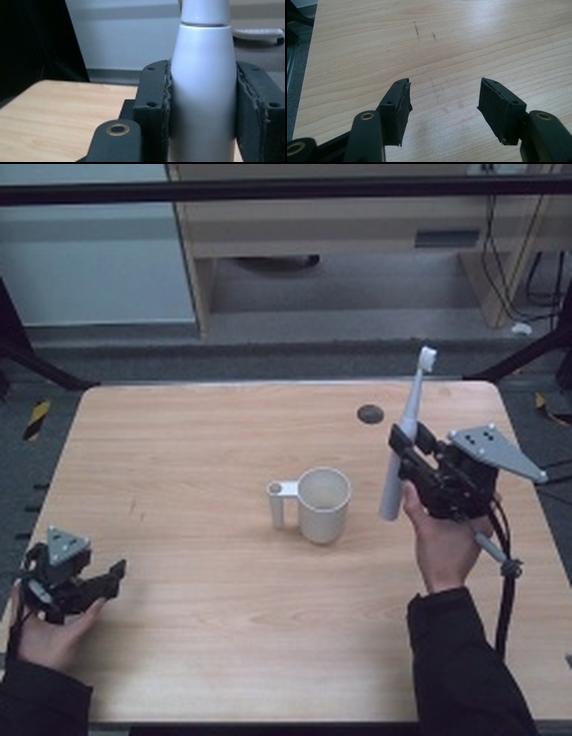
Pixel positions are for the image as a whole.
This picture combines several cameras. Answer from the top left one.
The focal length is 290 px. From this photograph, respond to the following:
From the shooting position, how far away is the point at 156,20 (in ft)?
4.869

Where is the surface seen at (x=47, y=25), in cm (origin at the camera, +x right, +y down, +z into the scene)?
(-51.8, -31.0, 162.9)

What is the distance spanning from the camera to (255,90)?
3.18 inches

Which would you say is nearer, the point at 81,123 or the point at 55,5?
the point at 81,123

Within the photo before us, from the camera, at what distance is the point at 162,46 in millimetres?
1552

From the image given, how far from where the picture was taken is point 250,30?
69.91 inches

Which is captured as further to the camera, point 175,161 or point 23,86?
point 23,86

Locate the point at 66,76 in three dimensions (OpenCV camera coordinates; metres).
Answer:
(-0.424, -0.028, 1.665)

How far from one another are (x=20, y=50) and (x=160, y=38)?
0.772 meters

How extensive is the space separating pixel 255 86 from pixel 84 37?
173.9 cm

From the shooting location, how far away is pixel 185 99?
91 millimetres

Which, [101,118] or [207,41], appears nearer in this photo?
[207,41]

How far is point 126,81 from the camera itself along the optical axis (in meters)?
1.831

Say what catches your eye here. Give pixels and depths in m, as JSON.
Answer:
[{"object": "electric toothbrush", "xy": [203, 126], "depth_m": 0.091}]

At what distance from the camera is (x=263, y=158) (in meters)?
0.074

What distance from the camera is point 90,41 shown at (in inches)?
68.96

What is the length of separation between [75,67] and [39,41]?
0.254m
